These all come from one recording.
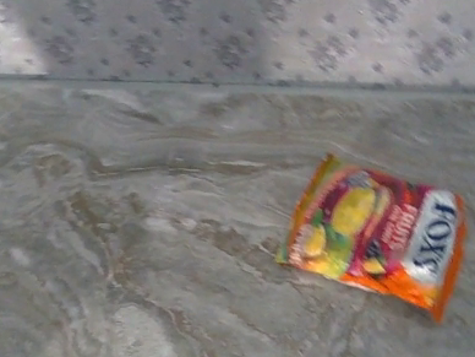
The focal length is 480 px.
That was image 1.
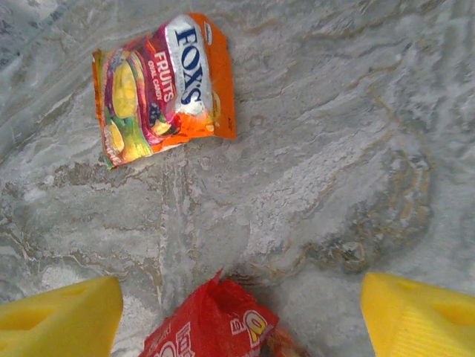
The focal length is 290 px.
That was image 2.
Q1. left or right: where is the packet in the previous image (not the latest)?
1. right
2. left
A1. 1

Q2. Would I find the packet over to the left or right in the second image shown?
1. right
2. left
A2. 2

